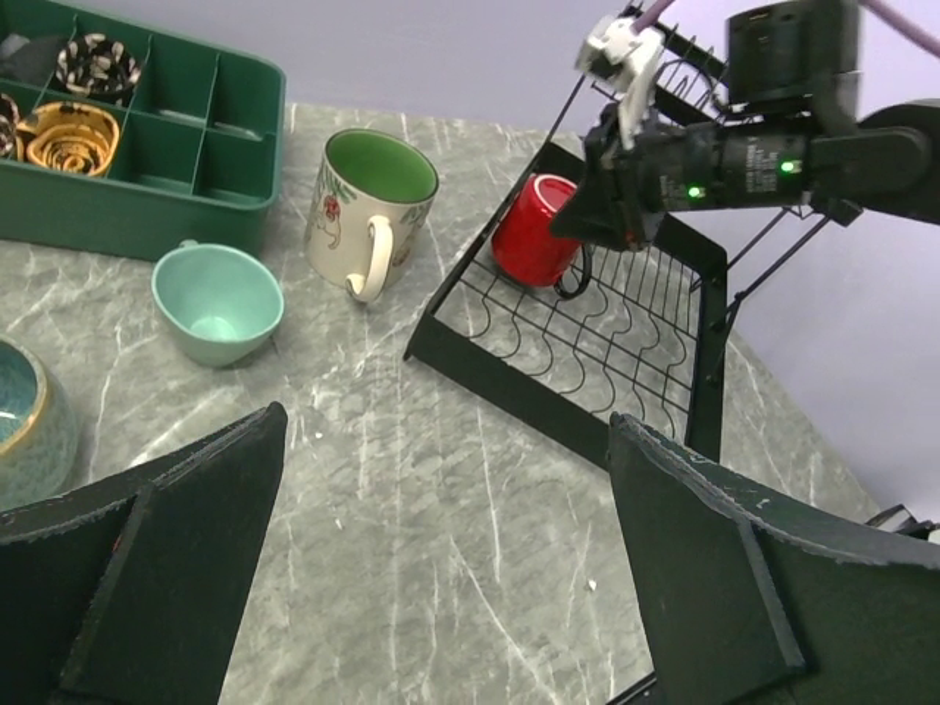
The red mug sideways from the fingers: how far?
Close to 2.7 inches to the right.
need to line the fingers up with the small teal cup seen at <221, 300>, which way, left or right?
I'd say left.
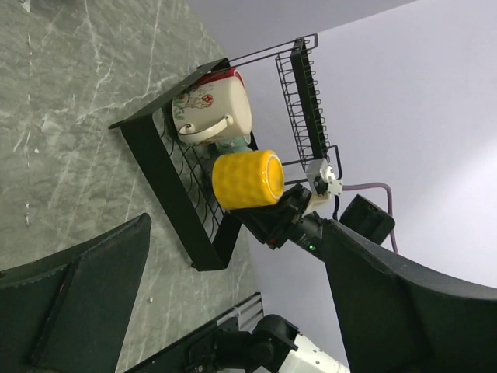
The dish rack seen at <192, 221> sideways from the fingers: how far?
Close to 3.1 inches to the left.
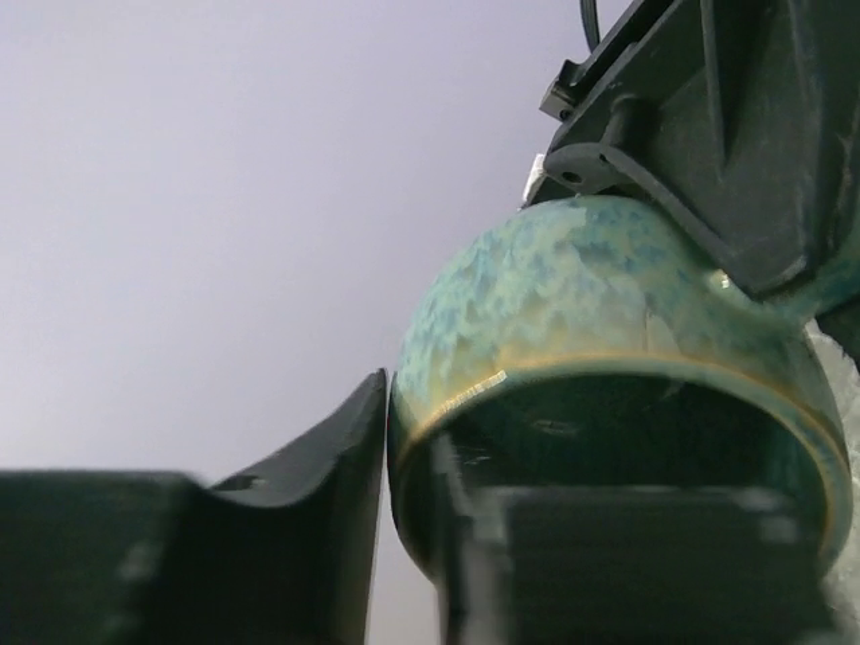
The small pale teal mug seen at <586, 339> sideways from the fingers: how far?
Close to 1.3 inches to the right.
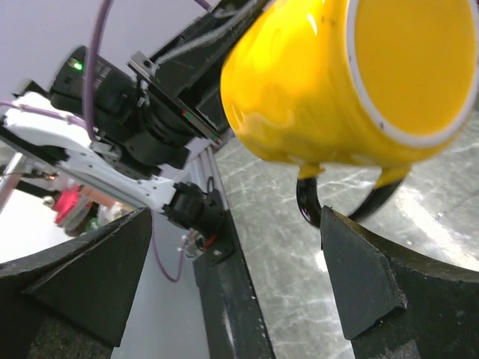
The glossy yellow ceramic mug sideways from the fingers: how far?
Close to 1.5 inches to the right.
